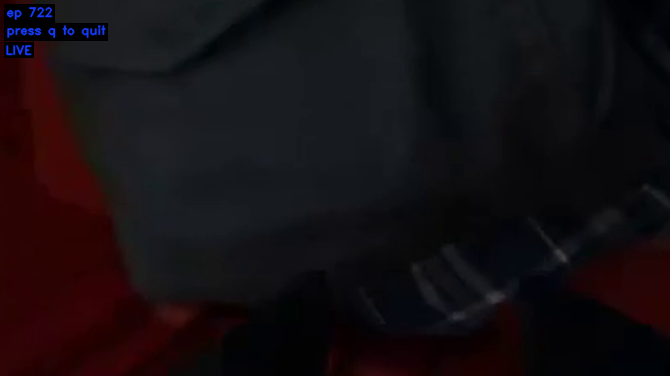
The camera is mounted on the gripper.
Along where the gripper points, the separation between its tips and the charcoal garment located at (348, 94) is 0.028 m.
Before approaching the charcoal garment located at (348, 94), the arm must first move 0.019 m left and 0.036 m up.
